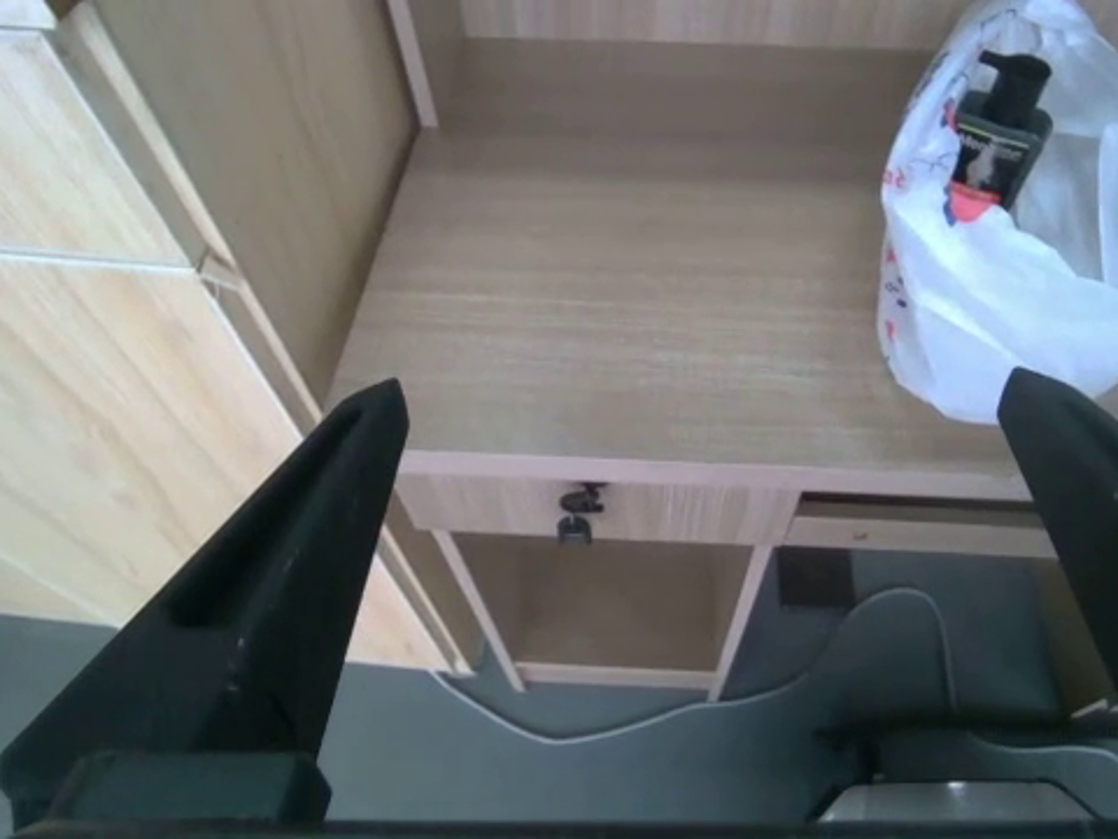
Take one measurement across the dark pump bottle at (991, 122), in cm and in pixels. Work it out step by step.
Real span: about 6.0 cm
Opposite edges: (958, 108), (1041, 144)
Span in the image = sqrt((1041 - 958)^2 + (144 - 108)^2) = 90 px
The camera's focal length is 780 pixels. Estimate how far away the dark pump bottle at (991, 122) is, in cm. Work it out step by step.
Depth = focal length * real span / span in the image = 780 * 6.0 / 90 = 52.0 cm
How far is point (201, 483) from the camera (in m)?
0.649
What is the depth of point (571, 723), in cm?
108.9
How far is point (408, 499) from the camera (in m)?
0.582
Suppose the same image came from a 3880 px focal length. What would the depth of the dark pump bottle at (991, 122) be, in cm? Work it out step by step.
Depth = focal length * real span / span in the image = 3880 * 6.0 / 90 = 258.7 cm
